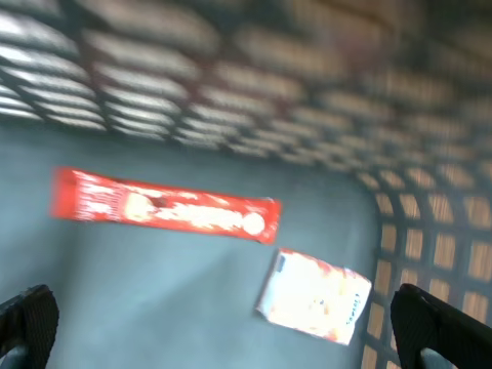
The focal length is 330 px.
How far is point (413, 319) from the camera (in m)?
0.085
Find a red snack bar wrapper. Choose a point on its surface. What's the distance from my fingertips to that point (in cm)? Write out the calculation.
Where the fingertips would meet: pixel (224, 302), depth ≈ 9.5 cm
Red snack bar wrapper: pixel (96, 198), depth ≈ 22.2 cm
Ahead = object depth − fingertip depth = 22.2 − 9.5 = 12.7 cm
Right of the fingertips ≈ -8.7 cm
Down from the fingertips ≈ -2.5 cm
Distance = √(ahead² + right² + down²) = √(12.7² + (-8.7)² + (-2.5)²) = 15.6 cm
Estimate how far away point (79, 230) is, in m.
0.224
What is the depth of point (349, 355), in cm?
27.6
